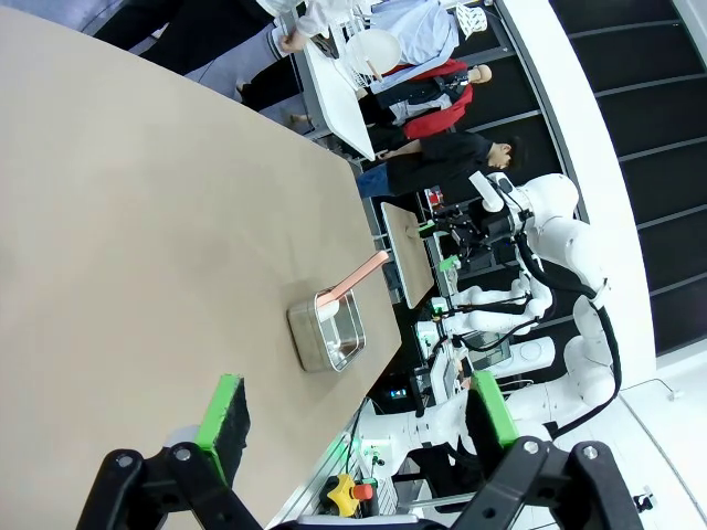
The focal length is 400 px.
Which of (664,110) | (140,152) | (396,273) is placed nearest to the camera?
(140,152)

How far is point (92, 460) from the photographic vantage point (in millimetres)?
242

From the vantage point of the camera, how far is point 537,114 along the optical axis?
12.567 feet

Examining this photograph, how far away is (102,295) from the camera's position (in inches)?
11.93

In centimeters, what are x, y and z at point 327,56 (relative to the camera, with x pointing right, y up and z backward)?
(-9.7, 83.2, -140.5)

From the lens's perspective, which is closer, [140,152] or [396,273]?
[140,152]

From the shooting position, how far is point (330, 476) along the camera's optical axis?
34.36 inches

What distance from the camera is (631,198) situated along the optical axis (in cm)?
347.8

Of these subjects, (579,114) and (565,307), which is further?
(565,307)

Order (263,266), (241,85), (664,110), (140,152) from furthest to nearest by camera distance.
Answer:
(664,110)
(241,85)
(263,266)
(140,152)

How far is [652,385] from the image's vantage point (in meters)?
3.343

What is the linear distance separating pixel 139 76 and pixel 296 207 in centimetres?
39.7

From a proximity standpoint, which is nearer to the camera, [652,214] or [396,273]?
[396,273]

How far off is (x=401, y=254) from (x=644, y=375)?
3.524m

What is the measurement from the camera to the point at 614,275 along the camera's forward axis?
11.714 ft

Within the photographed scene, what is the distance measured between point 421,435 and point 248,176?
0.803 meters

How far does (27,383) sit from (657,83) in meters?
5.234

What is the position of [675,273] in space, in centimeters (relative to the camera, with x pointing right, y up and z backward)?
(353.1, -2.2, -337.6)

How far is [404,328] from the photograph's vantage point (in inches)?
77.01

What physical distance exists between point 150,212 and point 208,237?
96 millimetres

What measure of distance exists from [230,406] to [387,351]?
927 mm

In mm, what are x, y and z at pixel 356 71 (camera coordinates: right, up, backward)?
(18, 943, -1734)

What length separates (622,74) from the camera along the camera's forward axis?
10.992 ft
